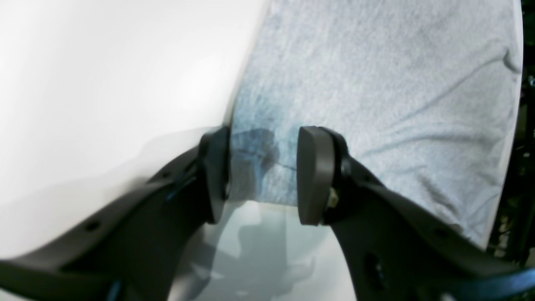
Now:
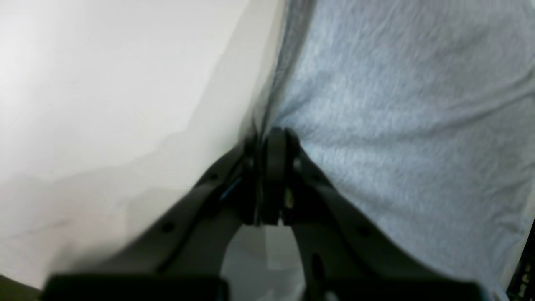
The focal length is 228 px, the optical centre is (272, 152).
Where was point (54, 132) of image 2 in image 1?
out of view
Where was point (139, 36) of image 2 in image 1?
out of view
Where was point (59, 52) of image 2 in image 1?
out of view
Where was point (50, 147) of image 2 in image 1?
out of view
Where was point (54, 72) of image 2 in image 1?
out of view
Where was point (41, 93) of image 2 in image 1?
out of view
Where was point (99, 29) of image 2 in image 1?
out of view
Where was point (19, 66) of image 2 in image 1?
out of view
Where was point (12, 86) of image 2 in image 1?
out of view
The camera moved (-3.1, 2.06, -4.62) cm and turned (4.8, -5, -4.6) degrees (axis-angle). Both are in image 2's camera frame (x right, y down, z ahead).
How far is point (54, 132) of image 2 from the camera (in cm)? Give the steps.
Same point in image 1: out of view, so can't triangulate
Estimated depth ≈ 10.7 cm
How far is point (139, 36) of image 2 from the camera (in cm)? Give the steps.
Same point in image 1: out of view, so can't triangulate
Estimated depth ≈ 11.4 cm
